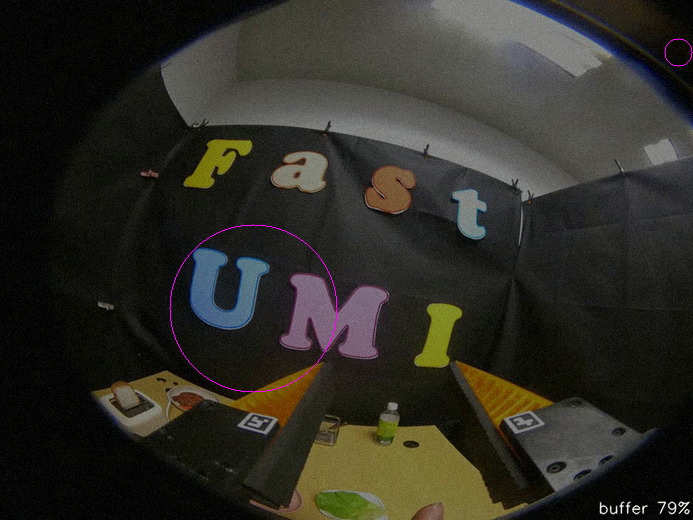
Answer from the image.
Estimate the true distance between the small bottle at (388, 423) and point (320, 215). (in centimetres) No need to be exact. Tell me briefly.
Roughly 84 centimeters.
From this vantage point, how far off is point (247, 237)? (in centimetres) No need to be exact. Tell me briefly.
Approximately 84 centimeters.
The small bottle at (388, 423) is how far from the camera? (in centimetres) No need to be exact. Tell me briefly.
Somewhere near 53 centimeters.
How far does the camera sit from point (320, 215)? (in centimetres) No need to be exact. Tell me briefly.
Around 88 centimeters.
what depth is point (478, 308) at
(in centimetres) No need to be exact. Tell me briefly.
86 centimeters.
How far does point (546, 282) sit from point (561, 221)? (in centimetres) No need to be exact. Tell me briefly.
It comes to 35 centimeters.
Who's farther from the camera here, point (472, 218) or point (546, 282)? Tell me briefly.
It would be point (472, 218).
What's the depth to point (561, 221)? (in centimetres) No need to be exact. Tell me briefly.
About 72 centimeters.
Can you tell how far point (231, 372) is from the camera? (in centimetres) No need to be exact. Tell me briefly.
About 74 centimeters from the camera.
